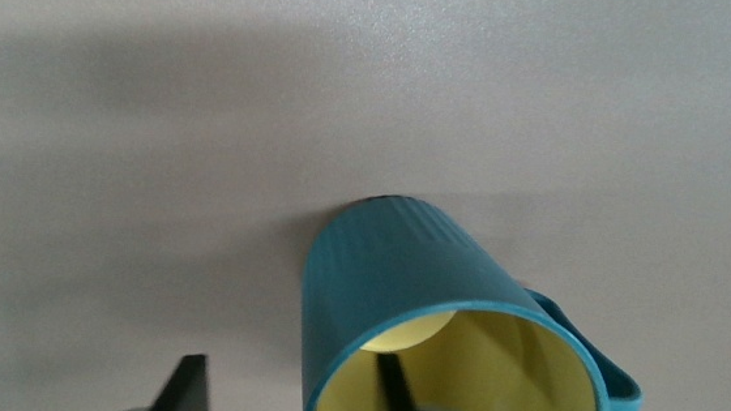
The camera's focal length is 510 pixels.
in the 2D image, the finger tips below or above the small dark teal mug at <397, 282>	below
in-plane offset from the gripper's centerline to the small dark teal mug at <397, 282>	right 3.0 centimetres, up 3.9 centimetres
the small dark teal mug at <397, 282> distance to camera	13.6 centimetres
